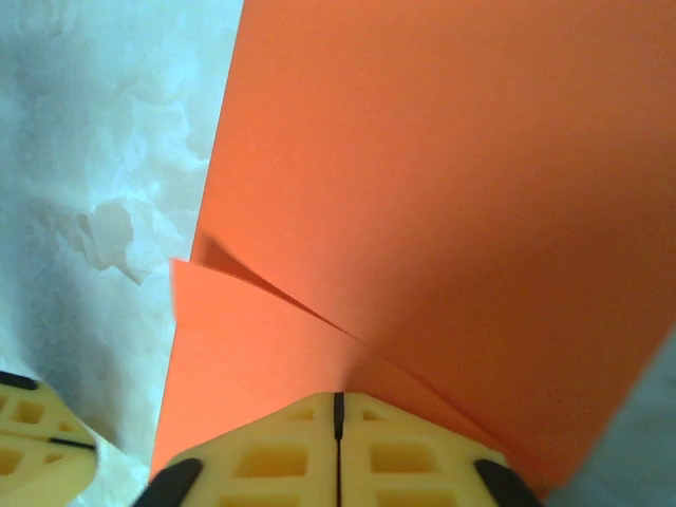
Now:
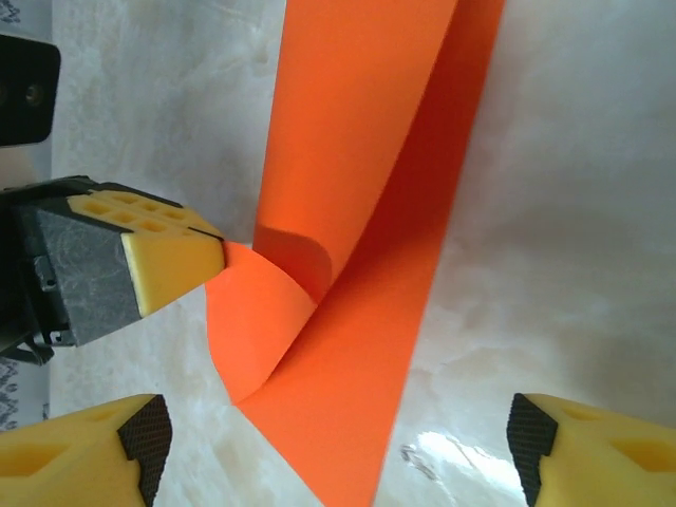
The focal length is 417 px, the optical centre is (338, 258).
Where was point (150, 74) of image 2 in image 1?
out of view
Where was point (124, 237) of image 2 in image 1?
out of view
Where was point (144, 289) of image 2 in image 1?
out of view
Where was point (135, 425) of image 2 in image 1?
on the gripper
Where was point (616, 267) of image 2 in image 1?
out of view
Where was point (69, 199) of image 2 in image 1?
out of view
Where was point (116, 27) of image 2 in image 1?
out of view
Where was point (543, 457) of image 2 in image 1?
on the gripper
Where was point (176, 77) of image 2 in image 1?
out of view
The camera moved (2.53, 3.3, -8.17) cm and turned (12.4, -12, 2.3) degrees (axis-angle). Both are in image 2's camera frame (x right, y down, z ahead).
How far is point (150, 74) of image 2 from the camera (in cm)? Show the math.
In image 1: out of view, so can't triangulate
Depth ≈ 31.2 cm
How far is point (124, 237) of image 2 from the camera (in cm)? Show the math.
In image 1: out of view, so can't triangulate
Depth ≈ 15.3 cm
